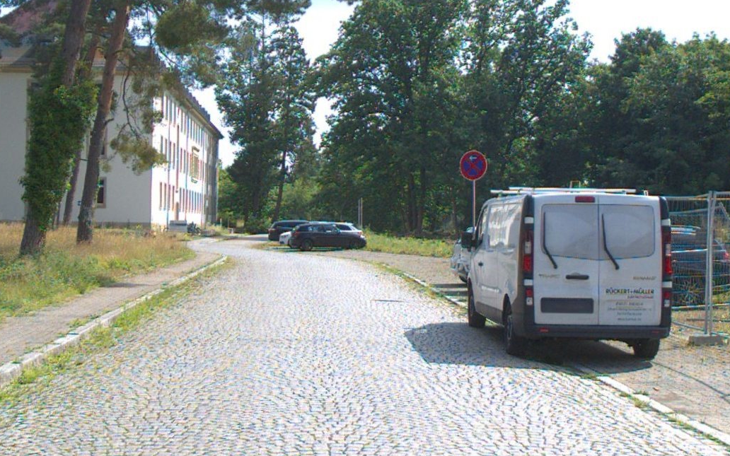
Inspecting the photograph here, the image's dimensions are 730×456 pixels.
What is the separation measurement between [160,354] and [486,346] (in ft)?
13.2

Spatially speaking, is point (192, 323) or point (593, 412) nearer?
point (593, 412)

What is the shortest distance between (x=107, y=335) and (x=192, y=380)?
4722mm

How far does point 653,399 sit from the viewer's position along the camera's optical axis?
34.8 feet

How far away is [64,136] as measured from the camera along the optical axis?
27313mm

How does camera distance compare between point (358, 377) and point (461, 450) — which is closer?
point (461, 450)

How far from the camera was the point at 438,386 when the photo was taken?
10416 millimetres

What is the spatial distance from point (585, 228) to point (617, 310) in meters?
0.99

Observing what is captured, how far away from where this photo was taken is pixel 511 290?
14483 mm

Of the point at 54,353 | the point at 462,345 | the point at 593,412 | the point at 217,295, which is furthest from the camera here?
the point at 217,295

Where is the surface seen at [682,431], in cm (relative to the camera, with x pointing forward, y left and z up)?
(871, -240, -147)

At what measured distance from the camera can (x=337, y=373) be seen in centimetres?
1116

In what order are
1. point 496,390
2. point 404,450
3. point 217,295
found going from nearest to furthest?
point 404,450
point 496,390
point 217,295

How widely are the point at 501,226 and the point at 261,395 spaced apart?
249 inches

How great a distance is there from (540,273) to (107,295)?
9.97m

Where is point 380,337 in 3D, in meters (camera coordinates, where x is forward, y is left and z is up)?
(14.51, -0.19, -1.32)

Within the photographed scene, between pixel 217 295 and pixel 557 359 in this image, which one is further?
pixel 217 295

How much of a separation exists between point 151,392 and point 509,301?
20.1 ft

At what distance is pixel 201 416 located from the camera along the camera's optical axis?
28.6ft

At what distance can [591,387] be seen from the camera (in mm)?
10928

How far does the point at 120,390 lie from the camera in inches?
384

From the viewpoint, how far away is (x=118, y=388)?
32.7ft

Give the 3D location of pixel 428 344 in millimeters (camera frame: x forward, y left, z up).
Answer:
(13900, -765, -1346)
